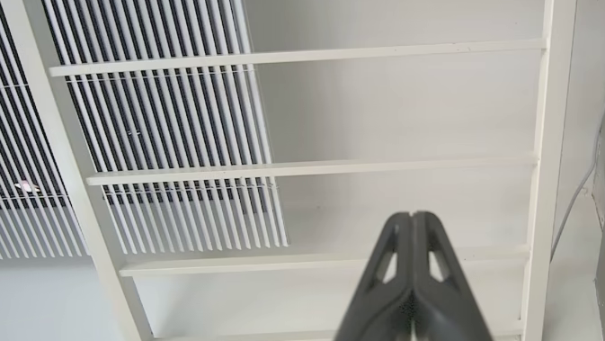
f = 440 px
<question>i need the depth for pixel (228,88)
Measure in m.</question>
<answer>0.924 metres.</answer>
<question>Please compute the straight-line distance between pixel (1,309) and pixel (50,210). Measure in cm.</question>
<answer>30.0 centimetres.</answer>
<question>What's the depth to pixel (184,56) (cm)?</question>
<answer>92.8 centimetres.</answer>
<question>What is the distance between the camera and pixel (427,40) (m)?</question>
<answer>0.925 metres.</answer>
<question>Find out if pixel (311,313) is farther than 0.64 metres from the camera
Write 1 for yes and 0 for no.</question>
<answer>1</answer>
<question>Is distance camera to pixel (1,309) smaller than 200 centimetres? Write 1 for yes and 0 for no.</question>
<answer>1</answer>
